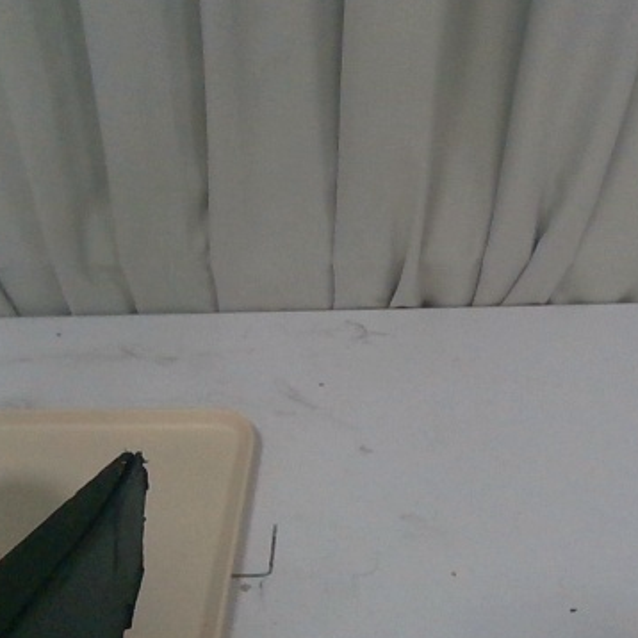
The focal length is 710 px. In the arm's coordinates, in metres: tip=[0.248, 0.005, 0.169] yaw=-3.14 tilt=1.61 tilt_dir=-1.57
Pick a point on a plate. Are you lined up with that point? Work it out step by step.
Plate: at (189, 485)
Where the gripper would land if lowered straight down: below the image
Offset right in the image ≈ -0.117 m
Offset up in the image ≈ 0.268 m
Image right, in the arm's axes = (cos(yaw), sin(yaw)) = (cos(-3.14), sin(-3.14)) = (-1.000, -0.002)
Image up, in the arm's axes = (-sin(yaw), cos(yaw)) = (0.002, -1.000)
Move = offset right · image right + offset up · image up = -0.117 · (-1.000, -0.002) + 0.268 · (0.002, -1.000) = (0.118, -0.268) m
Target = tip + move = (0.248, 0.005) + (0.118, -0.268) = (0.366, -0.263) m
Distance to move = √(0.118² + (-0.268)²) = 0.293 m
Lined up (within 0.02 m)? 0.293 ≥ 0.02, so no
